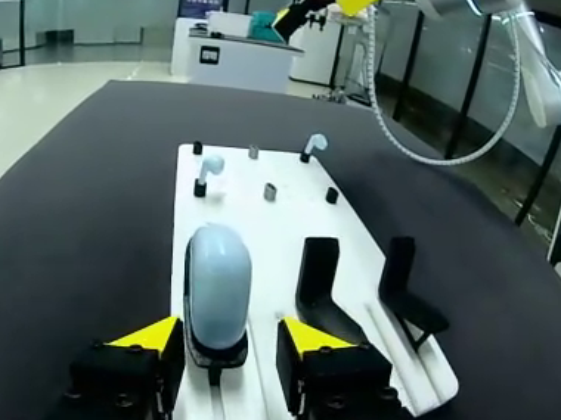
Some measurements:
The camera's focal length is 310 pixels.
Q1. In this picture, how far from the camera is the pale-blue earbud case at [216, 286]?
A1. ~0.106 m

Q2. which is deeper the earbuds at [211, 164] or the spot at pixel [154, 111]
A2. the spot at pixel [154, 111]

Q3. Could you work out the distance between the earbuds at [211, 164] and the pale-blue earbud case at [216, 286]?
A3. ~0.147 m

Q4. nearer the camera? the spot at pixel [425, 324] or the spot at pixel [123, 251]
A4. the spot at pixel [425, 324]

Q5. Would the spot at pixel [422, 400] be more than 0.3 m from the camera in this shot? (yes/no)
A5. no

